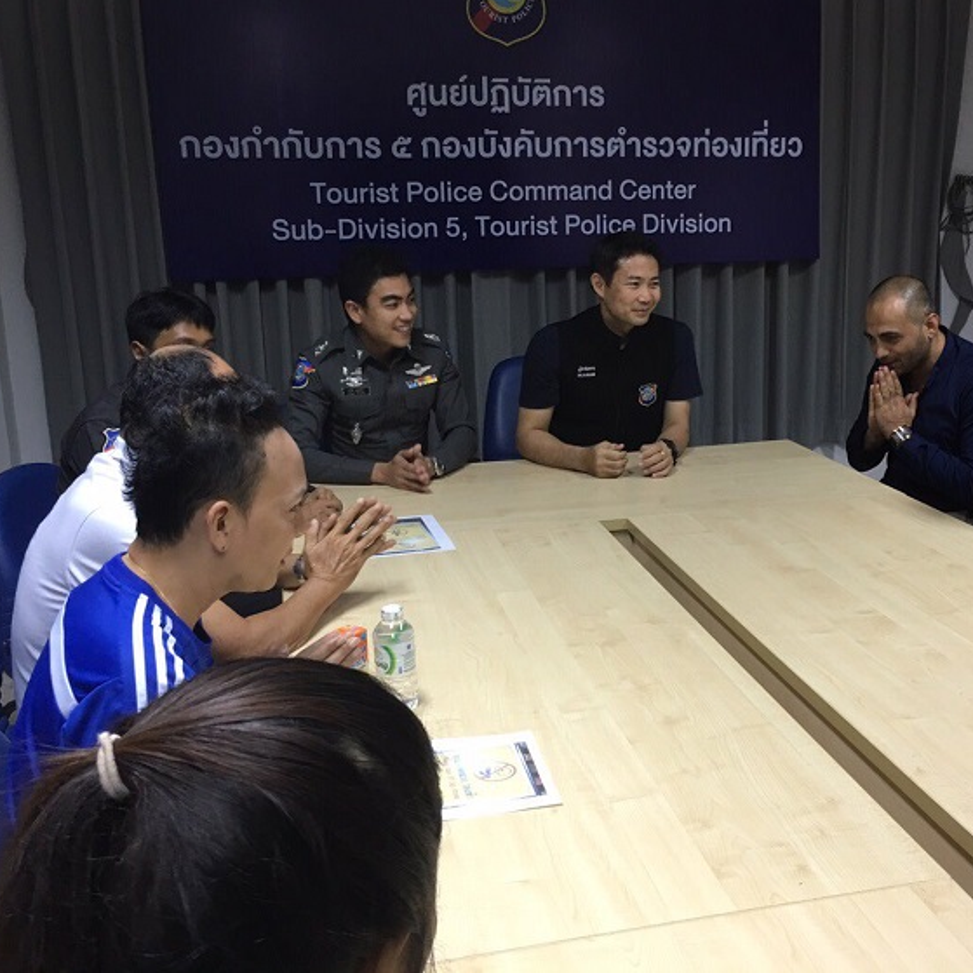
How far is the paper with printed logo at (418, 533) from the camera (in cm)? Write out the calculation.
Opposite edges: (383, 551), (454, 546)
Real span ≈ 15.9 cm
Span in the image = √((454 − 383)² + (551 − 546)²) = 71 px
Focal length ≈ 1040 px
Distance from the camera = focal length × real span / span in the image = 1040 × 15.9 / 71 = 232.9 cm
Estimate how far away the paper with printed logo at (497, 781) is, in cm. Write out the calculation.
Opposite edges: (440, 785), (549, 771)
Real span ≈ 14.1 cm
Span in the image = √((549 − 440)² + (785 − 771)²) = 110 px
Distance from the camera = focal length × real span / span in the image = 1040 × 14.1 / 110 = 133.3 cm
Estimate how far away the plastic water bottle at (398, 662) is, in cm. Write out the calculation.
Opposite edges: (396, 603), (402, 702)
Real span ≈ 14.8 cm
Span in the image = √((402 − 396)² + (702 − 603)²) = 99 px
Distance from the camera = focal length × real span / span in the image = 1040 × 14.8 / 99 = 155.5 cm
